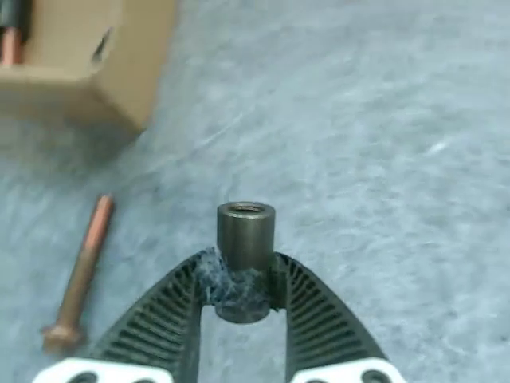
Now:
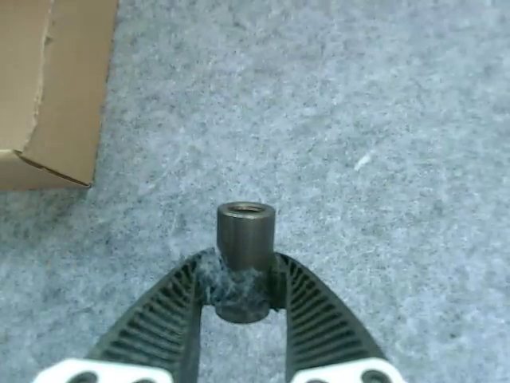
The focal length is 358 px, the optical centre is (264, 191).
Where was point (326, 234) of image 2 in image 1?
[386, 217]
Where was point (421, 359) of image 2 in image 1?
[466, 357]
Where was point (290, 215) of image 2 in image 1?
[350, 192]
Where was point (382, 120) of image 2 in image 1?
[465, 107]
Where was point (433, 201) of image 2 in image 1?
[506, 200]
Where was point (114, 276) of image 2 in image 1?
[158, 228]
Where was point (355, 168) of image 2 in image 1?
[427, 154]
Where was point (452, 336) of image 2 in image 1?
[502, 338]
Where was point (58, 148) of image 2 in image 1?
[122, 86]
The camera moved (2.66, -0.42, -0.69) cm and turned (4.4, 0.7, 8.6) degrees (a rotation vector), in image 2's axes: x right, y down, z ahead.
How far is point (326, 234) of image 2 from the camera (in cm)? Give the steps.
Same point in image 1: (386, 217)
Lens distortion: small
With the camera's turn undone = (386, 217) rotated by (-4.4, -0.7, -8.6) degrees = (387, 226)
Parallax in x = 387 - 326 = 61 px
Pixels from centre = 387 - 264 = 123 px
Depth = (focal length × move right - pixels from centre × move ahead) / parallax = (358 × 2.66 - 123 × (-0.69)) / 61 = (952.28 - (-84.87)) / 61 = 1037.15 / 61 = 17.0 cm
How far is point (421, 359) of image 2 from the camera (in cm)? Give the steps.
Same point in image 1: (466, 357)
Lens distortion: small
With the camera's turn undone = (466, 357) rotated by (-4.4, -0.7, -8.6) degrees = (493, 357)
Parallax in x = 493 - 421 = 72 px
Pixels from centre = 493 - 264 = 229 px
Depth = (focal length × move right - pixels from centre × move ahead) / parallax = (358 × 2.66 - 229 × (-0.69)) / 72 = (952.28 - (-158.01)) / 72 = 1110.29 / 72 = 15.4 cm
